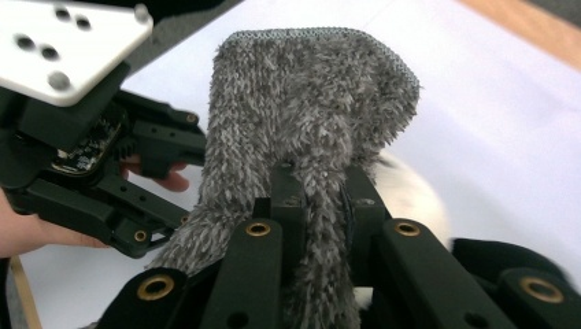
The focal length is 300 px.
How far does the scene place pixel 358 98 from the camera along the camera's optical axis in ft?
0.351

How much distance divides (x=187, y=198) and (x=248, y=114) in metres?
0.191

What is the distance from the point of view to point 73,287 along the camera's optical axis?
10.15 inches

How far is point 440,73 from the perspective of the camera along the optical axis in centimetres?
28.4

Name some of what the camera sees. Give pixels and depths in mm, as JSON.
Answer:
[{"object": "grey fuzzy sock", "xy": [308, 117], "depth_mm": 97}]

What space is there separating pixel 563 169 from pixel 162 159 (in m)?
0.301

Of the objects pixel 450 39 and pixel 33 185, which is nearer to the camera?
pixel 33 185

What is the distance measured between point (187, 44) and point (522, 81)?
0.343m

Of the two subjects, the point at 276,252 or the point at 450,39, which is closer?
the point at 276,252

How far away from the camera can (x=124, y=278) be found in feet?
0.833

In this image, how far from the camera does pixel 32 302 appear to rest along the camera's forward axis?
25.8 cm

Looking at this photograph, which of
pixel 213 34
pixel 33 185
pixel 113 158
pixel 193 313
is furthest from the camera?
pixel 213 34

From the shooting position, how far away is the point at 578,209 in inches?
8.75

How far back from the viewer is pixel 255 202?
92 mm

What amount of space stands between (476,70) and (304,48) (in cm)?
24.3

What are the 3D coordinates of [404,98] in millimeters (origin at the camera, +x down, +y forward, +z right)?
(-26, 116, 45)

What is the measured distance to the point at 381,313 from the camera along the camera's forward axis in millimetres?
72

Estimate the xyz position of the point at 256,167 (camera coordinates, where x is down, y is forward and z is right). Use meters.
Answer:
(0.001, 0.100, -0.011)
